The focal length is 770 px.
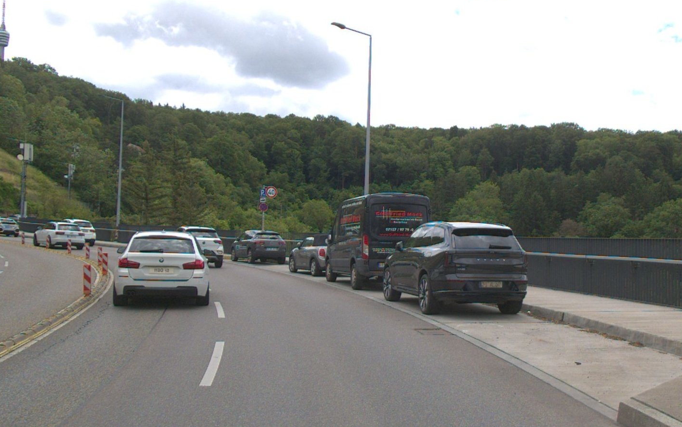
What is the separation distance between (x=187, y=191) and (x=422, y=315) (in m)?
48.6

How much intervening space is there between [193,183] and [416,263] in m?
48.4

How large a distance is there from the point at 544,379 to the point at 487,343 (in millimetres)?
2700

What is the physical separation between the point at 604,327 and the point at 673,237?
4003mm

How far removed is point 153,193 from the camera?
74.0m

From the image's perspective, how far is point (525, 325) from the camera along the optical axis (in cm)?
1328

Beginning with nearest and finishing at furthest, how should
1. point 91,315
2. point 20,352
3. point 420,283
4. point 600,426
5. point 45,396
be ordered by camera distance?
point 600,426
point 45,396
point 20,352
point 91,315
point 420,283

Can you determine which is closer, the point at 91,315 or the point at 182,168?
the point at 91,315

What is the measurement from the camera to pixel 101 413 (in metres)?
6.66

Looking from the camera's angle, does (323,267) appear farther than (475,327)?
Yes

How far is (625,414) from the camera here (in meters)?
6.42

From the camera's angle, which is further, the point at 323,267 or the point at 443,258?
the point at 323,267

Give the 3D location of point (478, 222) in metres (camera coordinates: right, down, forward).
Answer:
(2.71, 0.17, 15.09)

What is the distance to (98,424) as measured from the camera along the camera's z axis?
6.26 metres

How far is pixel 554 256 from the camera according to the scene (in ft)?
66.2

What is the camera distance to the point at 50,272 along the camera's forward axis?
26.1 meters

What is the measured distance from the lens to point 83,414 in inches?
266

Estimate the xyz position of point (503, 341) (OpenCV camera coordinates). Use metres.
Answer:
(2.38, 1.78, 11.22)

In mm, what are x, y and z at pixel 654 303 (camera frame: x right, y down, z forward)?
(6448, 1757, 15570)

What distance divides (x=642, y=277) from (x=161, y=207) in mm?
61830

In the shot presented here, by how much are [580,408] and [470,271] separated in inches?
293

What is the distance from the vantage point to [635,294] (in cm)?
1648

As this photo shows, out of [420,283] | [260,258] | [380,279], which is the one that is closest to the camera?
[420,283]
